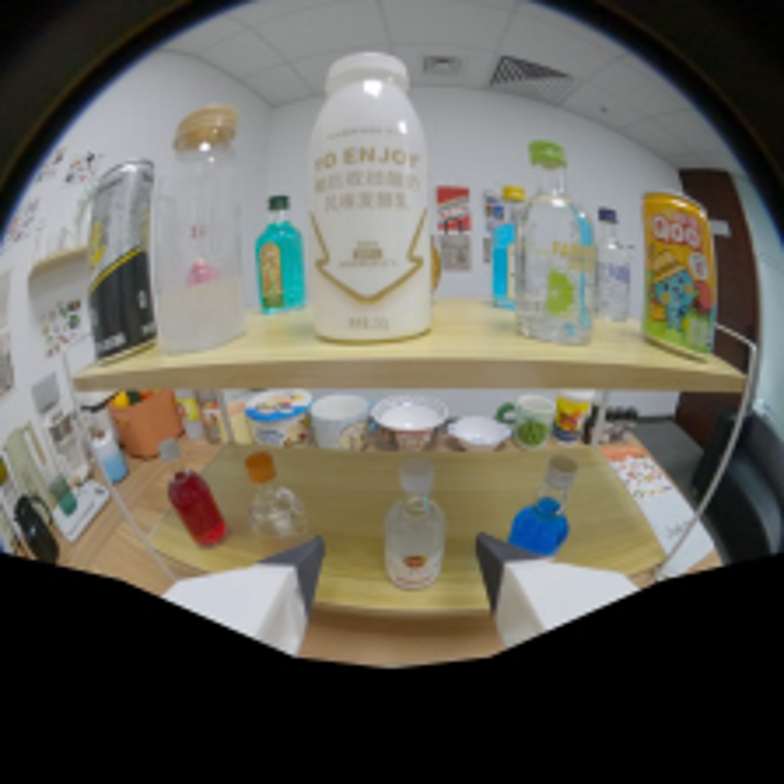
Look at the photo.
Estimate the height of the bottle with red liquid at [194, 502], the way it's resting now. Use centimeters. 7.4
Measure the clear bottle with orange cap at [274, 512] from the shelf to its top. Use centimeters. 9.8
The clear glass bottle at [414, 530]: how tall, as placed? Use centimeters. 10.0
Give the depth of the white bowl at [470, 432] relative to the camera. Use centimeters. 61.5
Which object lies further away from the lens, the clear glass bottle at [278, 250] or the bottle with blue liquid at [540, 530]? clear glass bottle
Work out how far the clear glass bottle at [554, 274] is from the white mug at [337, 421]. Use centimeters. 49.6
